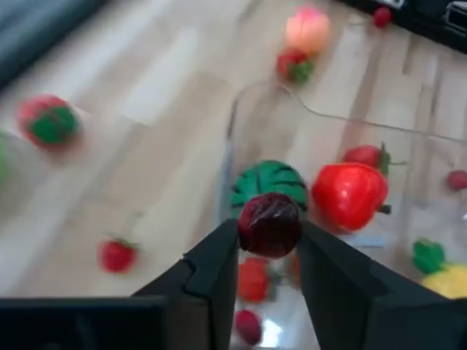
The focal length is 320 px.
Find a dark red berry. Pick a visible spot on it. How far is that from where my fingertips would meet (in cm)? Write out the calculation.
Where the fingertips would meet: pixel (268, 232), depth ≈ 11.0 cm
Dark red berry: pixel (269, 225), depth ≈ 9.8 cm
Forward = object depth - fingertip depth = 9.8 - 11.0 = -1.2 cm
Right of the fingertips ≈ 0.0 cm
Down from the fingertips ≈ -0.4 cm
Total distance = √(forward² + right² + down²) = √((-1.2)² + 0.0² + (-0.4)²) = 1.3 cm
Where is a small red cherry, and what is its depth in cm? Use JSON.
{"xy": [457, 179], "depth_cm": 31.8}
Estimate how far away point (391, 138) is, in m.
0.348
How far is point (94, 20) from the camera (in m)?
0.374
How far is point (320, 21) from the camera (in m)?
0.363
